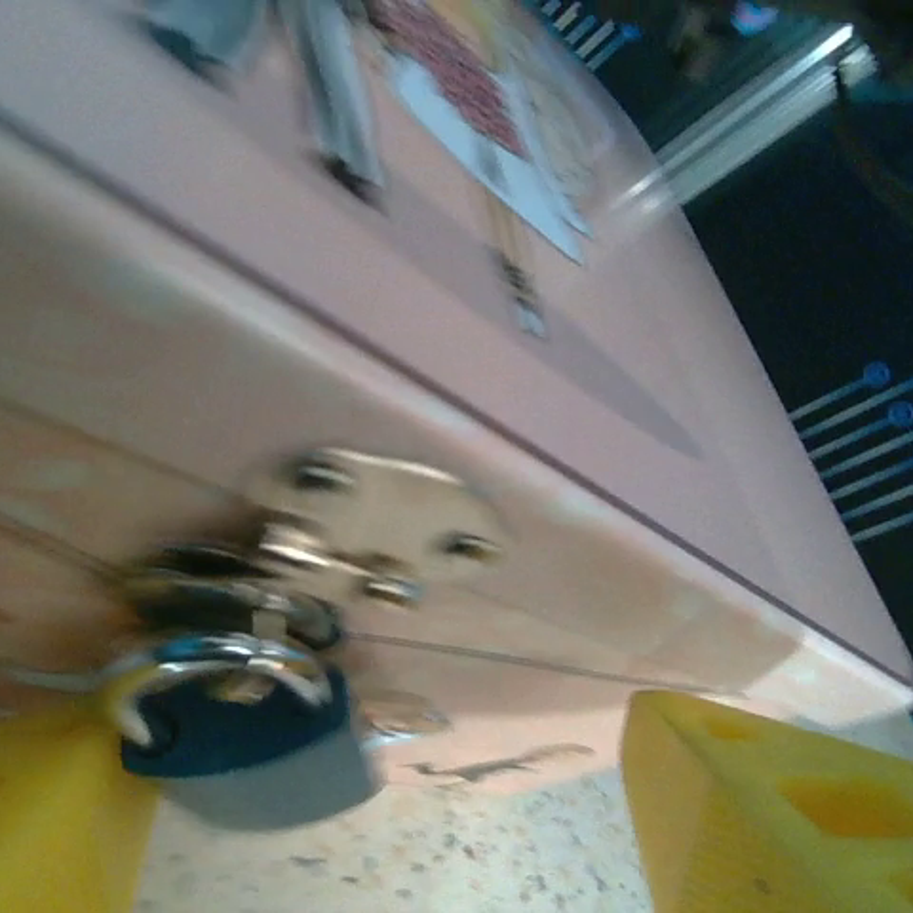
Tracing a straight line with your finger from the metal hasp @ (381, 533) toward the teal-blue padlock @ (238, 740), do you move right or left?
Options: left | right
left

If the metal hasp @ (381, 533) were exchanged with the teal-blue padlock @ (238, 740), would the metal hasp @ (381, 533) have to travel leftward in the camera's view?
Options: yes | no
yes

